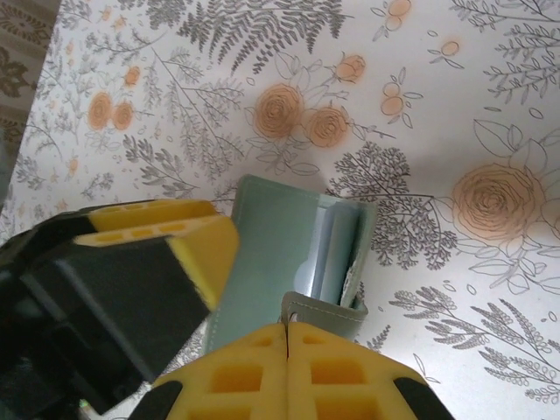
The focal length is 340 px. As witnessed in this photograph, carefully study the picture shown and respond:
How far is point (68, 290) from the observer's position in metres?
0.114

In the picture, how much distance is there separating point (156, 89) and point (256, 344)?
29.1 centimetres

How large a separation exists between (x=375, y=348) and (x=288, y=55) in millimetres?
202

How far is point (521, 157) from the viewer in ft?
0.555

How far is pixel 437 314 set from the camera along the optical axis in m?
0.182

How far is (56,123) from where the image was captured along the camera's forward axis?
39.1cm

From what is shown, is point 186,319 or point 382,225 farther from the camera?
point 382,225

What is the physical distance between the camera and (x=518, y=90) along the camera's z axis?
6.79 inches

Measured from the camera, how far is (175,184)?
0.288m

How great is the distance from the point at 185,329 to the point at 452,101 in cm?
17.7

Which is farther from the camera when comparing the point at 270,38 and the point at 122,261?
the point at 270,38

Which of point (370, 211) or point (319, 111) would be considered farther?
point (319, 111)

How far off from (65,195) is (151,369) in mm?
317

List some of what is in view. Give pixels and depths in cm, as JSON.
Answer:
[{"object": "holder", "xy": [271, 254], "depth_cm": 17.8}]

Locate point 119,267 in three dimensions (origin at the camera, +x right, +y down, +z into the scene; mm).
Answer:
(-56, 20, 116)

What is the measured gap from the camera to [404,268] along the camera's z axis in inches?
7.59

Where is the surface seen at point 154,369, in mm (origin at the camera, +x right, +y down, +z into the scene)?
(-48, 60, 127)

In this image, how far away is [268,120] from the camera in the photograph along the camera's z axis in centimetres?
24.6
